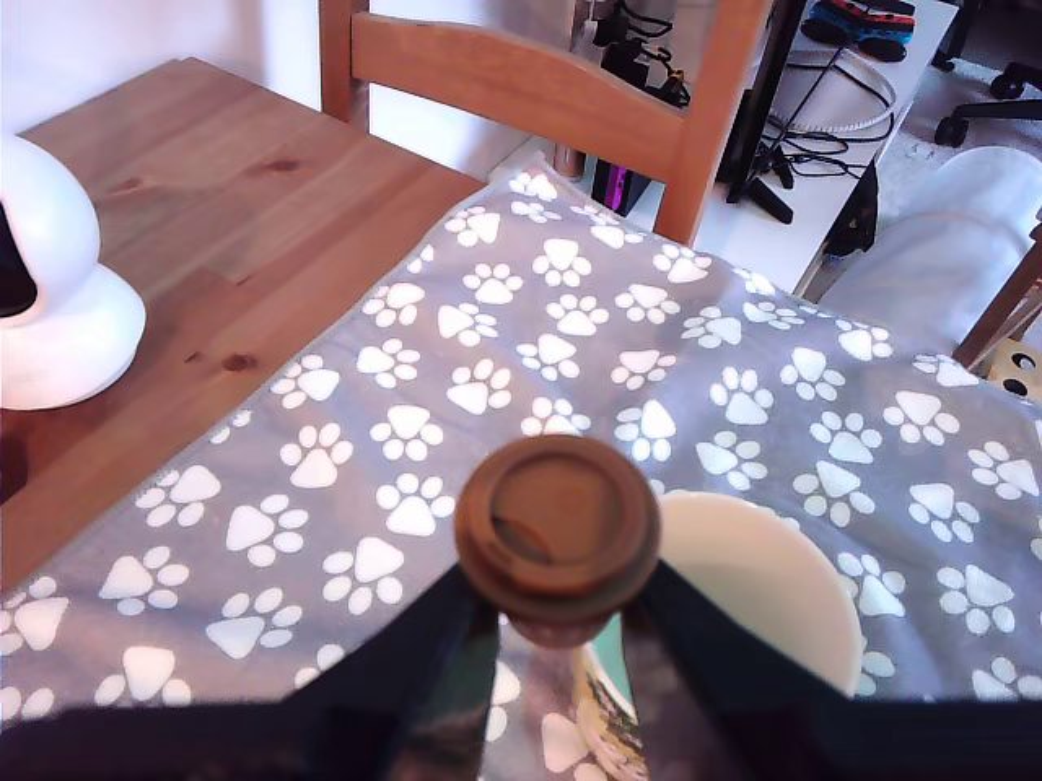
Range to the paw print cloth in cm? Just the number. 31.4
